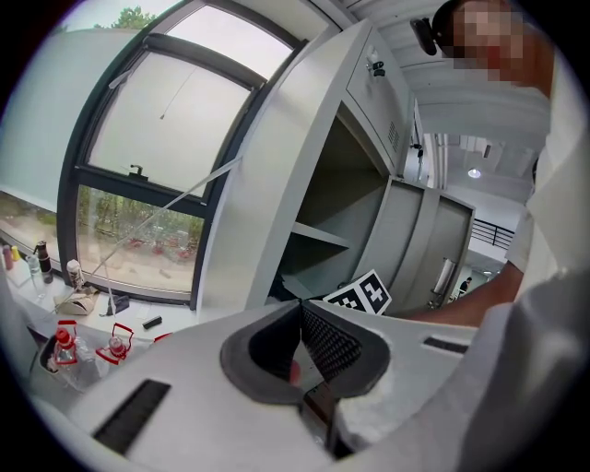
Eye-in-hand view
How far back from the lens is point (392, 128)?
Seen from the camera, point (392, 128) lies at a depth of 0.266 meters.
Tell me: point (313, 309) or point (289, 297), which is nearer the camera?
Between point (313, 309) and point (289, 297), the lens is nearest to point (313, 309).
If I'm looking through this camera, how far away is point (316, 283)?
In this image, the depth of point (316, 283) is roughly 0.444 meters.
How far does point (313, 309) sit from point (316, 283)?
The vector from point (316, 283) to point (313, 309) has a length of 0.374 meters.
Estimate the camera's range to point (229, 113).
The picture puts point (229, 113) at a depth of 0.601 meters.
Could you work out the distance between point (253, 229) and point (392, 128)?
The 3D distance between point (253, 229) and point (392, 128) comes to 0.416 meters.
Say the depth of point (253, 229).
From the lens, point (253, 229) is about 0.203 meters away.
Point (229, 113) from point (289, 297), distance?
Point (229, 113) and point (289, 297) are 0.963 meters apart.
